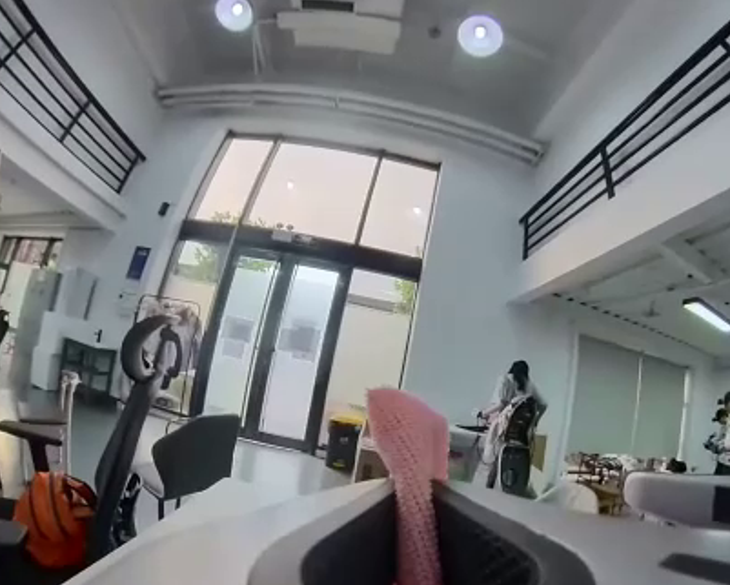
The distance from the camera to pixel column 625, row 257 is 160.8 centimetres.
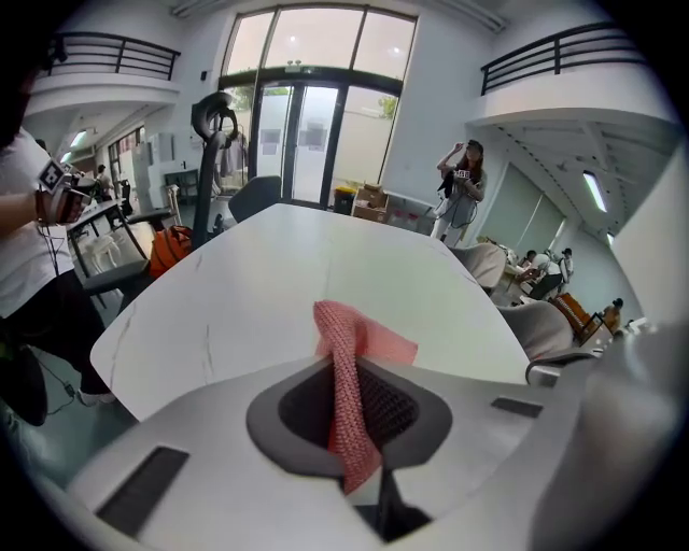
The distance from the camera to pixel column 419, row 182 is 232.7 centimetres.
